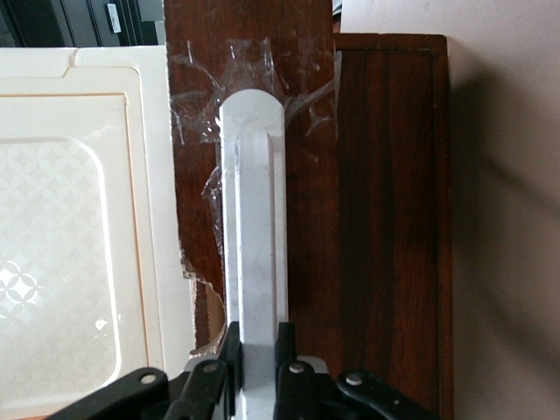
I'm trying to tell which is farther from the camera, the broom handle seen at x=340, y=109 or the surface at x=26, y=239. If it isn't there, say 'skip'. skip
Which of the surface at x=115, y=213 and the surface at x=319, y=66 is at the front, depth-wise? Going with the surface at x=319, y=66.
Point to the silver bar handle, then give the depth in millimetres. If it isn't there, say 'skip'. x=255, y=218, 147 millimetres
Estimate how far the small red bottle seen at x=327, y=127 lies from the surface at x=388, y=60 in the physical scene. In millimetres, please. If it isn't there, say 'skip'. skip
